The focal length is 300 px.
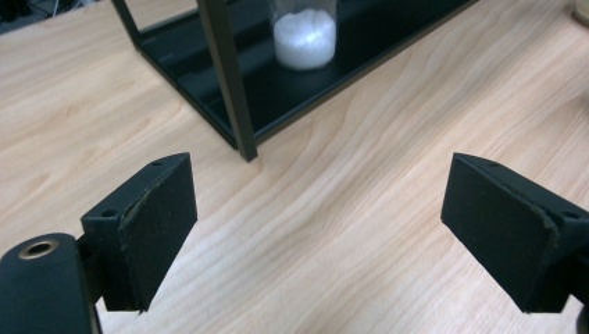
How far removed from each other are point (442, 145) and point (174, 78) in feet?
0.824

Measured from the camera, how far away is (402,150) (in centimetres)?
24.1

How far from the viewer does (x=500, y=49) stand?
1.071ft

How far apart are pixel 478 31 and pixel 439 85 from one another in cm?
12.4

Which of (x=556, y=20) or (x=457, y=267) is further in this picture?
(x=556, y=20)

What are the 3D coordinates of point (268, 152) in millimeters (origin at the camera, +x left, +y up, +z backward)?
(21, 12, -241)

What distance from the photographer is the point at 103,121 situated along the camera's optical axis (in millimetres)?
276

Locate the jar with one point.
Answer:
(303, 32)

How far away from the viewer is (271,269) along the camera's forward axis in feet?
0.613

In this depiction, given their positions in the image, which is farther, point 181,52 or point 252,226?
point 181,52

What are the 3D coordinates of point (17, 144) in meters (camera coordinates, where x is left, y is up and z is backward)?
(0.240, 0.020, -0.259)

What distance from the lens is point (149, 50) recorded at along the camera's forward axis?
1.053 feet

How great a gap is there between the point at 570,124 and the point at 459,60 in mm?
114

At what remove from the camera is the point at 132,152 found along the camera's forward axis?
9.89 inches

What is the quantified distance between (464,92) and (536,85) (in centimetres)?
7.4

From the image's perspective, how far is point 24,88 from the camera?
0.308 meters

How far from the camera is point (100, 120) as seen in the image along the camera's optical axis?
0.277 metres

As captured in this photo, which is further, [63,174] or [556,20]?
[556,20]
